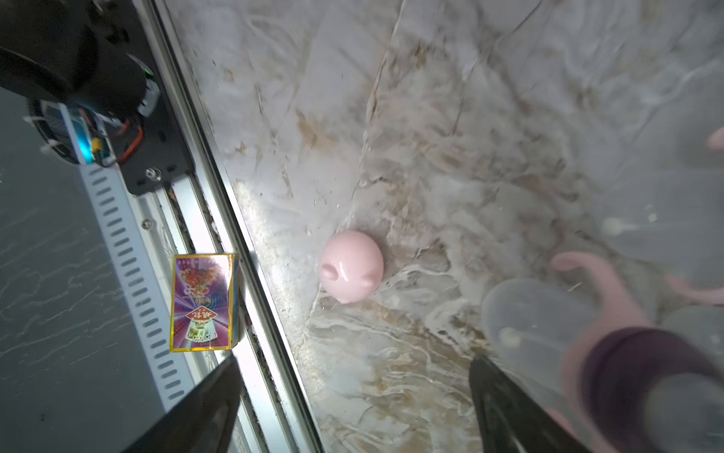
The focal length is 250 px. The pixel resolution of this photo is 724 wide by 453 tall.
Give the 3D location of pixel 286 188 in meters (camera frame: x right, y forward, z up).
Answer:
(-0.077, 0.277, 0.038)

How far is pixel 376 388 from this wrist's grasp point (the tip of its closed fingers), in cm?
20.8

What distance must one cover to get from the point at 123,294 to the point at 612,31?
598mm

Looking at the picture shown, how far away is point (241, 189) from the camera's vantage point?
0.278 m

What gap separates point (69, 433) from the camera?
0.888 feet

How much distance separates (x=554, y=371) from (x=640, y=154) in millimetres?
237

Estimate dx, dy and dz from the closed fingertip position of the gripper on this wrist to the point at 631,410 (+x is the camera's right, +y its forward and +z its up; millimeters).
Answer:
(132, 27, -33)

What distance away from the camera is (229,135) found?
0.280 m

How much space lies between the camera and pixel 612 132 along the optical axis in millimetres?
275

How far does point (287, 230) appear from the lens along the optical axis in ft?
0.905

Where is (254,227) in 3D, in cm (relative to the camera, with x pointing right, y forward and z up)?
(-11.2, 27.7, -0.3)

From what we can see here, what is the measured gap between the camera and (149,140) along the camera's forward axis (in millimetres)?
270

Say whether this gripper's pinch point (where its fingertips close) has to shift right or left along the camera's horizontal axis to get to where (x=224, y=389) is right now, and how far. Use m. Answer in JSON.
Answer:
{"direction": "left", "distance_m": 0.044}

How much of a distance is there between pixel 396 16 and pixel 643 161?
0.307 meters

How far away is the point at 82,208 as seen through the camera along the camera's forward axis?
27.6 centimetres

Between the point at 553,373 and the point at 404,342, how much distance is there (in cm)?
16.1

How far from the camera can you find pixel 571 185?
27.4 centimetres

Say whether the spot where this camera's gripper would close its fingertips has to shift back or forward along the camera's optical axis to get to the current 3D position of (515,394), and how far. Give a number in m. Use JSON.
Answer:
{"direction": "back", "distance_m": 0.023}

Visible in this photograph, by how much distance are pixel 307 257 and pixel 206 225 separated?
11.5 cm

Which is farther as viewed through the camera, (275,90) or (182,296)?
(275,90)

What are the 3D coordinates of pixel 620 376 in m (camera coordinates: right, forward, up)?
(0.134, 0.128, -0.072)

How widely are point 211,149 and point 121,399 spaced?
0.268 metres

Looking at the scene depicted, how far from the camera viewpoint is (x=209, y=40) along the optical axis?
0.284 m
